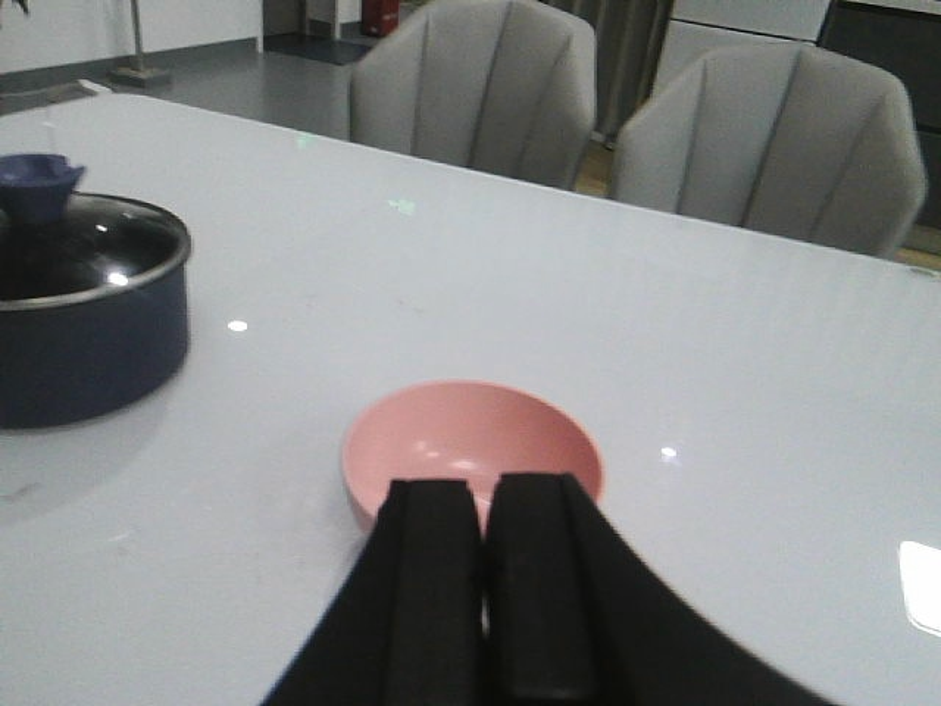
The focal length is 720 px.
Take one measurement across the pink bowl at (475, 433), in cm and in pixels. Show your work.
Real span ~ 13.0 cm
Edges: (343, 455), (596, 452)
Span in the image = sqrt((596 - 343)**2 + (455 - 452)**2) = 253 px
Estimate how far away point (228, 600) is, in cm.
34.4
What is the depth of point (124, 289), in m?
0.41
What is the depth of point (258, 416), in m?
0.47
